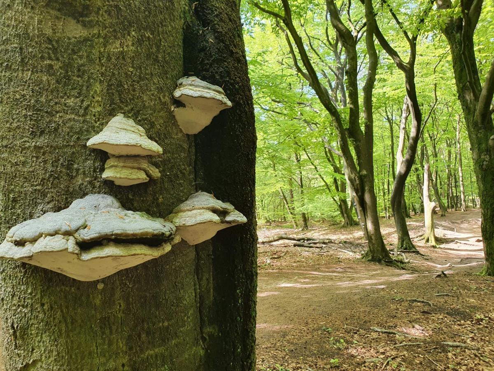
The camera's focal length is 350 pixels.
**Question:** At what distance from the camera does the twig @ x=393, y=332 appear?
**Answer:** 3.78 m

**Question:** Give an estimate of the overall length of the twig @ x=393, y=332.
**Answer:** 0.56 m

